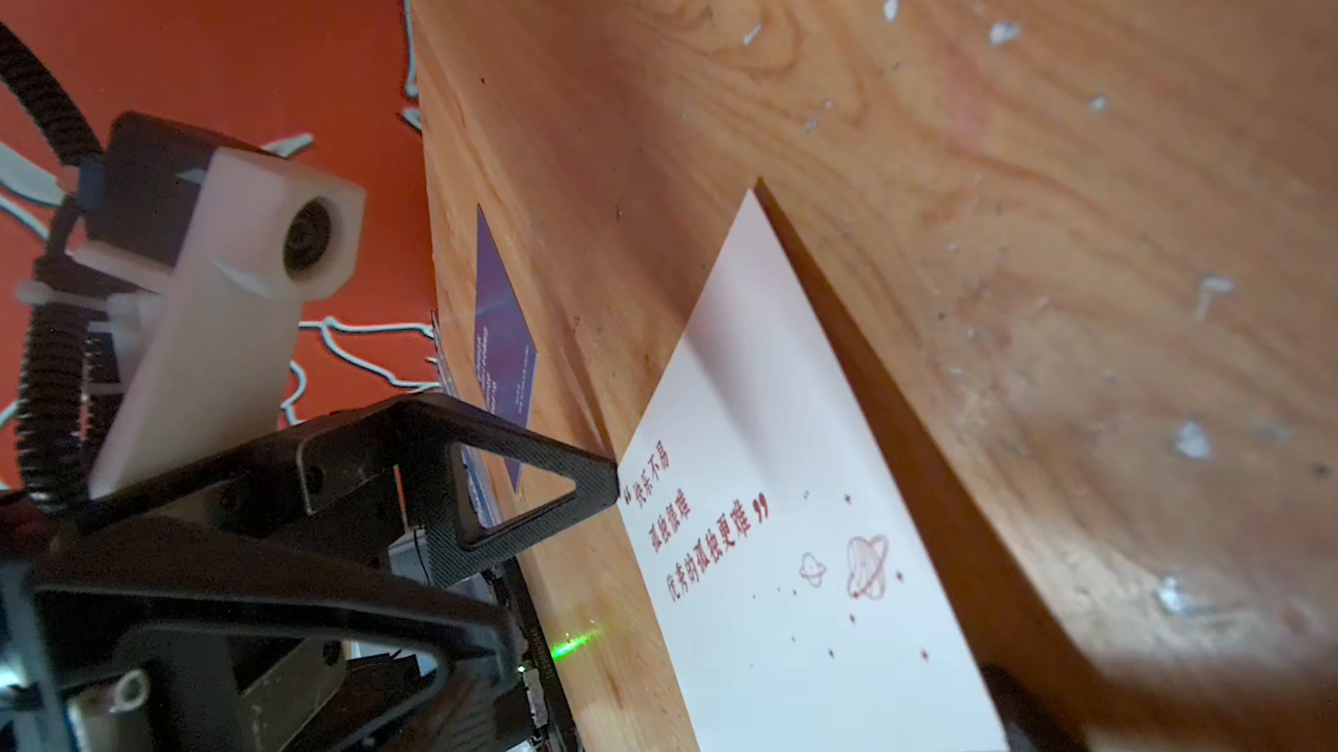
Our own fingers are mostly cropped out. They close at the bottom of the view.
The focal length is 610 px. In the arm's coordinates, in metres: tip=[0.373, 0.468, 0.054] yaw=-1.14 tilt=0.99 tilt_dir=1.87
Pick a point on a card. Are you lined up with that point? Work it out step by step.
Card: at (807, 622)
Spot straight below the gripper: (888, 619)
Offset right in the picture ~ -0.021 m
Offset up in the picture ~ -0.018 m
Picture right, in the arm's axes = (cos(yaw), sin(yaw)) = (cos(-1.14), sin(-1.14)) = (0.418, -0.909)
Picture up, in the arm's axes = (-sin(yaw), cos(yaw)) = (0.909, 0.418)
Move = offset right * picture right + offset up * picture up = -0.021 * (0.418, -0.909) + (-0.018) * (0.909, 0.418) = (-0.025, 0.012) m
Target = tip + move = (0.373, 0.468) + (-0.025, 0.012) = (0.348, 0.480) m
Distance to move = sqrt((-0.025)**2 + 0.012**2) = 0.028 m
Lined up (within 0.02 m)? 0.028 >= 0.02, so no
